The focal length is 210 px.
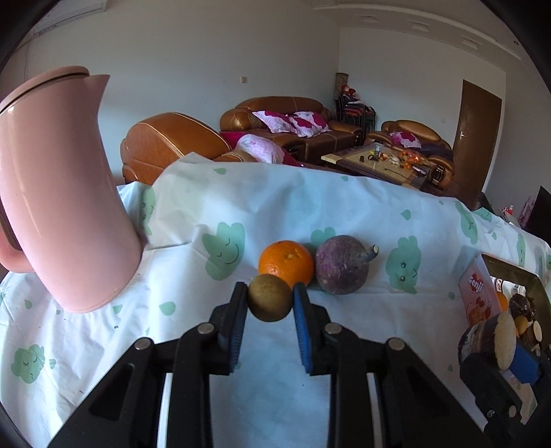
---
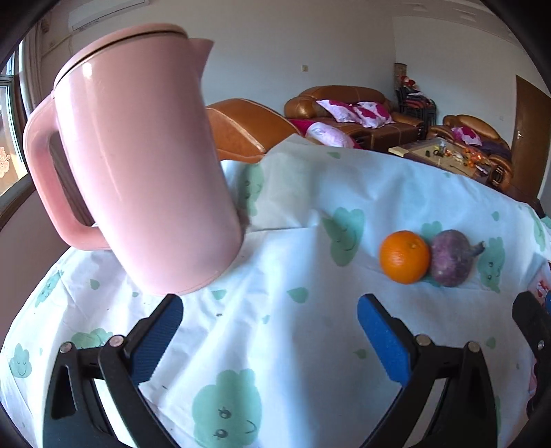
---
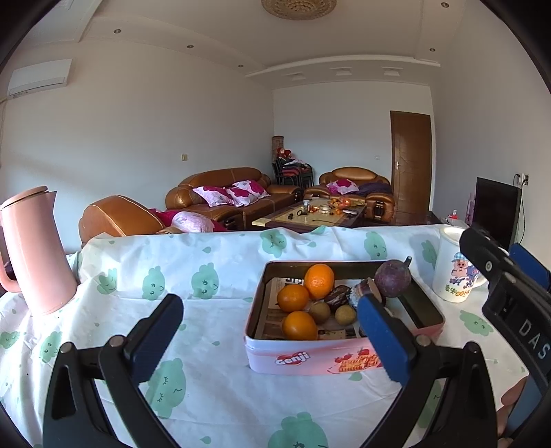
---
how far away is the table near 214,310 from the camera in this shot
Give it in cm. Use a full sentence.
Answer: The camera sees the table near 214,310 at a depth of 26.5 centimeters.
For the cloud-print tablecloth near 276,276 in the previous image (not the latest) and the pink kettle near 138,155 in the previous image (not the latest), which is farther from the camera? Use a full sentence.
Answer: Comparing the cloud-print tablecloth near 276,276 in the previous image (not the latest) with the pink kettle near 138,155 in the previous image (not the latest), the object at greater depth is the cloud-print tablecloth.
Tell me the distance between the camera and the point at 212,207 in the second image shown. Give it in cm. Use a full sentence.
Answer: As far as I can tell, the point at 212,207 in the second image shown is 17.1 centimeters from the camera.
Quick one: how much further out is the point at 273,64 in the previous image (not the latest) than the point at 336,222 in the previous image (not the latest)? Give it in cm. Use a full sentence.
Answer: How much farther the point at 273,64 in the previous image (not the latest) is than the point at 336,222 in the previous image (not the latest) from the camera: 161.8 centimeters.
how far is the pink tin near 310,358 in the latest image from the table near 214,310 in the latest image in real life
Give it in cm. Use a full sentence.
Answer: The straight-line distance between the table near 214,310 in the latest image and the pink tin near 310,358 in the latest image is 15.3 centimeters.
